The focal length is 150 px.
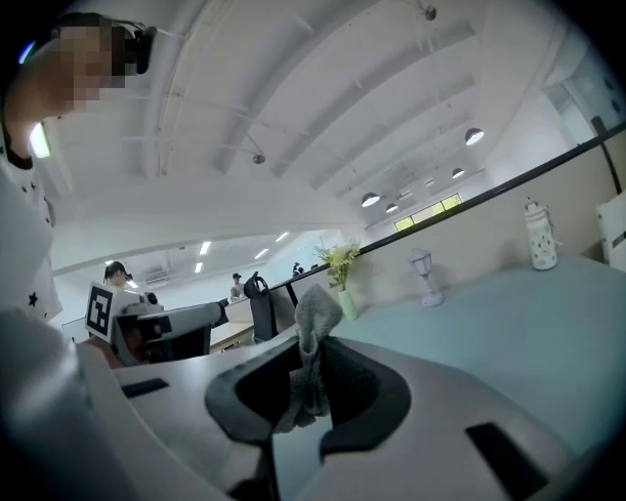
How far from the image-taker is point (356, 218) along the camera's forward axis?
5.959 metres

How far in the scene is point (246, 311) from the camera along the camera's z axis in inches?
58.48

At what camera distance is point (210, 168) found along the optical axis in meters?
2.531

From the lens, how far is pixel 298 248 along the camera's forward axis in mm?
5446

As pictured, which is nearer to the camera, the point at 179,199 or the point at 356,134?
the point at 179,199

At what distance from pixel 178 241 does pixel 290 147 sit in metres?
2.867

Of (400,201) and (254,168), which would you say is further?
(400,201)

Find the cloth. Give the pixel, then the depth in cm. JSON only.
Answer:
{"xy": [310, 319], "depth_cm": 9.6}

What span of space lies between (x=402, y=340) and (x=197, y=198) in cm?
312.0

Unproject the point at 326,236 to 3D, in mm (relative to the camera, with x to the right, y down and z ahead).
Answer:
(463, -500, 5353)

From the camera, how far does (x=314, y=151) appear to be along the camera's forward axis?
340.8cm

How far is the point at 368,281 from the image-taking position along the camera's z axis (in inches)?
25.63

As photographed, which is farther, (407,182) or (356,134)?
(407,182)

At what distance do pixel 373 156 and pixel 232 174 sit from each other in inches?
151.65

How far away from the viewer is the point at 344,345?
0.082 metres

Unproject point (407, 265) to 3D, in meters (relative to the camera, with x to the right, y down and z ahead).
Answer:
(0.362, 0.057, 0.538)

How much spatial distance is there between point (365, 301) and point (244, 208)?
2.916 m

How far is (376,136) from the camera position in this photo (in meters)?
3.383
